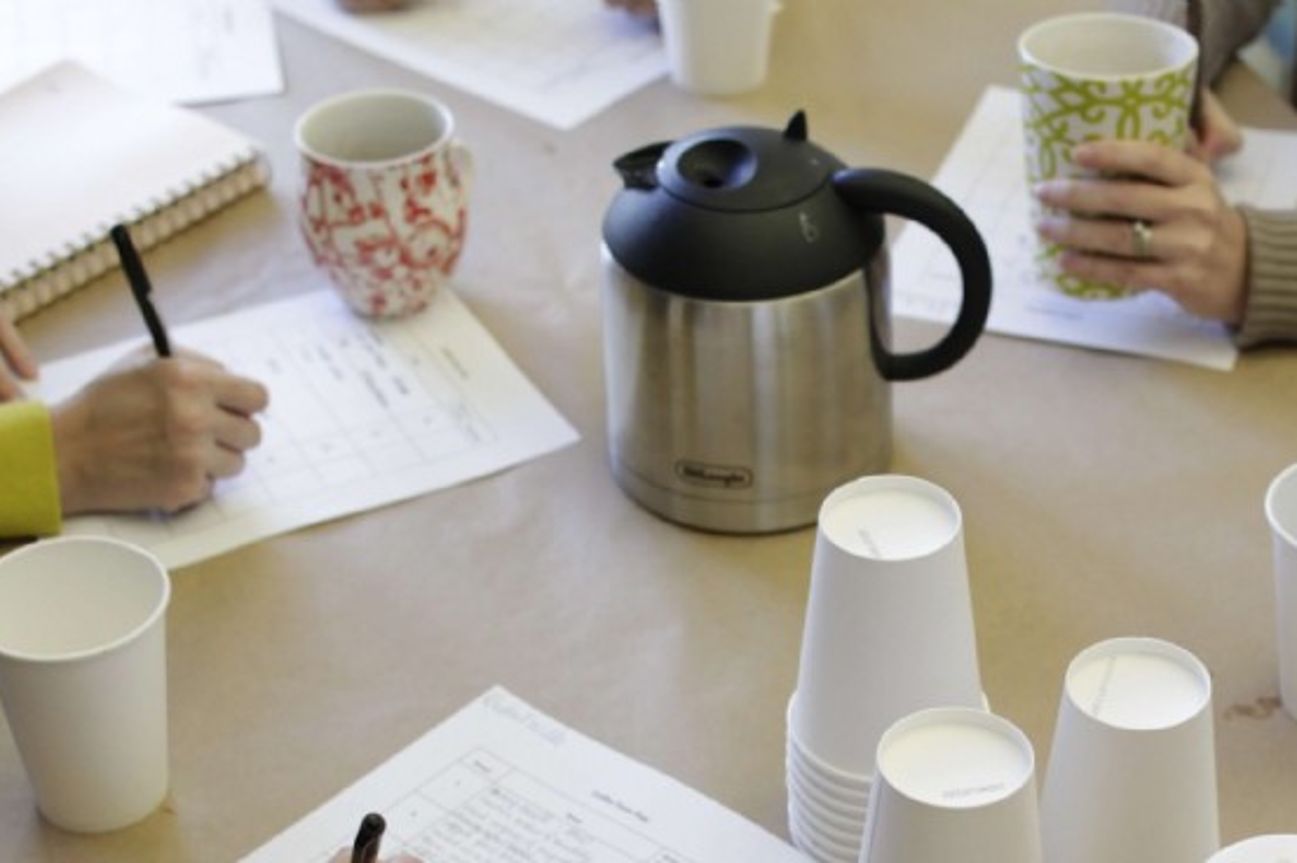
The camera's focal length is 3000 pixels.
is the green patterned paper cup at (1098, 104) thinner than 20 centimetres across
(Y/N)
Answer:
Y
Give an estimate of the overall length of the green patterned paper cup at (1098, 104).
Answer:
around 13 centimetres
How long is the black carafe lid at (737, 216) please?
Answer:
I'd say 12 centimetres.
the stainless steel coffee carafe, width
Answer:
Best guess: 18 centimetres.
